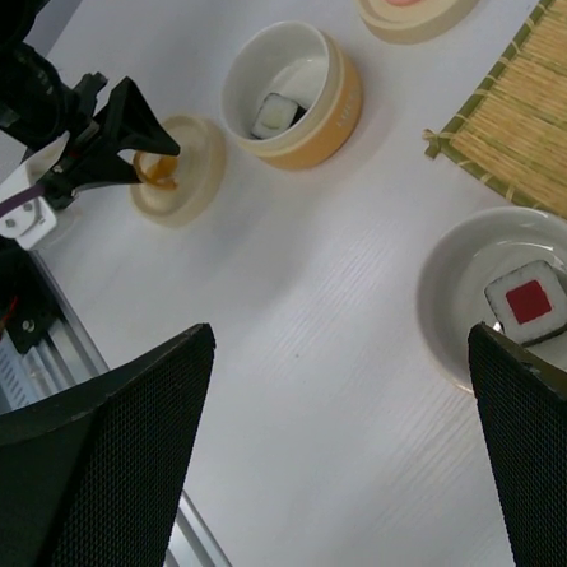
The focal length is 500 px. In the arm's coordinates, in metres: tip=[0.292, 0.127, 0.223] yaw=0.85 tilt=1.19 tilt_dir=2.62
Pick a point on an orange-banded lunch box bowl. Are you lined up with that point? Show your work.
Orange-banded lunch box bowl: pixel (325, 108)
Spot straight below the gripper: (460, 368)
Offset right in the picture ≈ -0.094 m
Offset up in the picture ≈ 0.197 m
Picture right, in the arm's axes = (cos(yaw), sin(yaw)) = (cos(0.85), sin(0.85)) = (0.660, 0.751)
Picture up, in the arm's axes = (-sin(yaw), cos(yaw)) = (-0.751, 0.660)
Move = offset right · picture right + offset up · picture up = -0.094 · (0.660, 0.751) + 0.197 · (-0.751, 0.660) = (-0.210, 0.059) m
Goal = tip + move = (0.292, 0.127) + (-0.210, 0.059) = (0.082, 0.186) m
Distance to move = √((-0.210)² + 0.059²) = 0.218 m
Lined up (within 0.02 m)? 0.218 ≥ 0.02, so no
